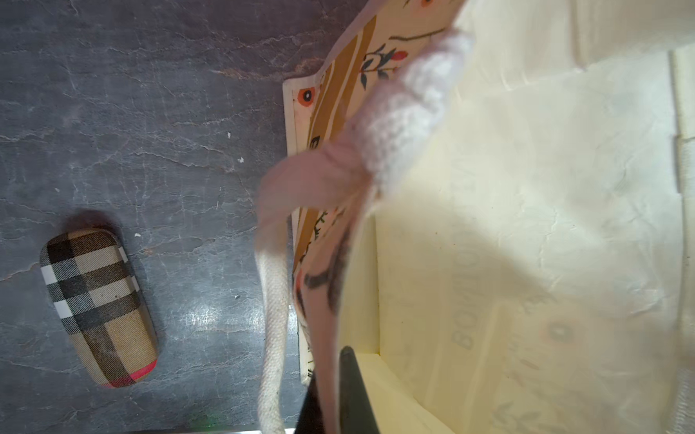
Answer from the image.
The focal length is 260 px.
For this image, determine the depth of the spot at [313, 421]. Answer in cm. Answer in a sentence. From the viewpoint of this photo, the spot at [313, 421] is 6.5 cm away.
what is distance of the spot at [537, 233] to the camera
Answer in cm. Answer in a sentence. Relative to the camera, the spot at [537, 233] sits at a depth of 23.3 cm.
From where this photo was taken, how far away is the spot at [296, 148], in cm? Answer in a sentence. The camera sees the spot at [296, 148] at a depth of 32.1 cm.
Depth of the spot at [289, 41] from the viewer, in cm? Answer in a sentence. Measured from the camera, the spot at [289, 41] is 30.8 cm away.
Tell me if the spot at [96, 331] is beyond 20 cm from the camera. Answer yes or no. yes
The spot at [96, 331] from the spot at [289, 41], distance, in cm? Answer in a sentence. The direct distance between the spot at [96, 331] and the spot at [289, 41] works out to 35.3 cm.
